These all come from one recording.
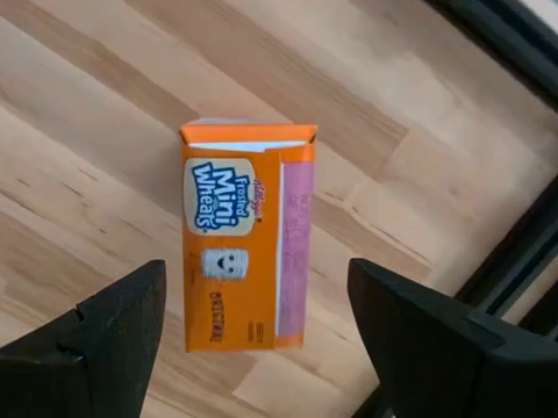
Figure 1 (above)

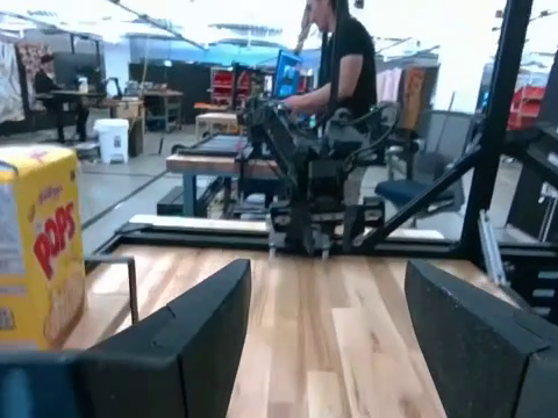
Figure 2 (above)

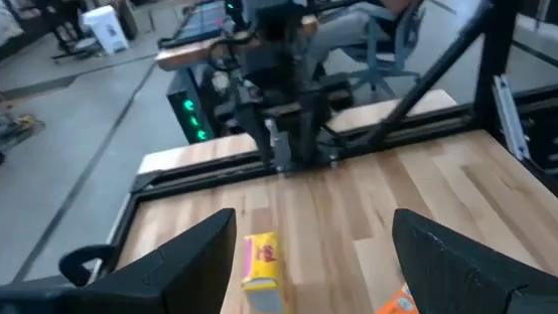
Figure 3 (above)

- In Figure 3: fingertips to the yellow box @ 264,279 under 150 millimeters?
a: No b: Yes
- a
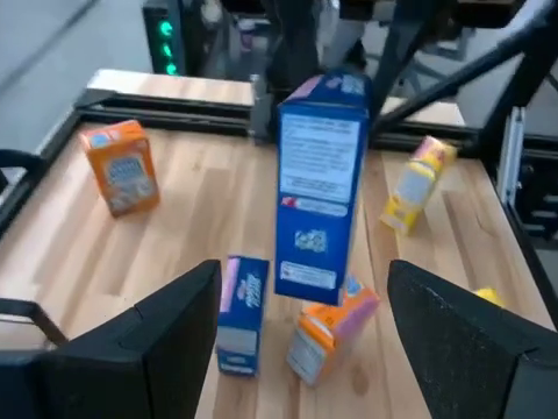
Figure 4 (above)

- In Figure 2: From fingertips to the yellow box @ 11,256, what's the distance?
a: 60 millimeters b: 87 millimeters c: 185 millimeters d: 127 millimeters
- c
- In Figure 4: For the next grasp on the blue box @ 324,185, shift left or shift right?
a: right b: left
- a
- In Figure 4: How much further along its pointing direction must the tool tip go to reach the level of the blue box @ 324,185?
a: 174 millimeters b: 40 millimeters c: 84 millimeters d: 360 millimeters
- c
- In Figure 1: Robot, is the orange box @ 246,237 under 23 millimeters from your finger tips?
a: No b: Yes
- b
